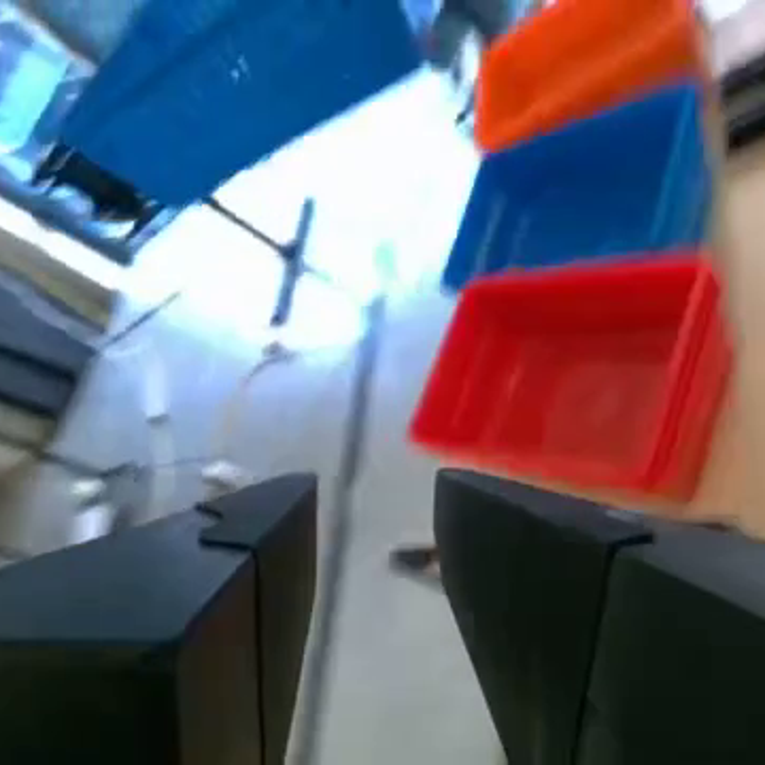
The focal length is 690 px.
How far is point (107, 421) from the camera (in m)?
4.317
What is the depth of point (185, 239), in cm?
485.3
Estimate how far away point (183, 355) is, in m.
3.859
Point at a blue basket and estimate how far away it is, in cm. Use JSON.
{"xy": [593, 192], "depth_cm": 45.5}
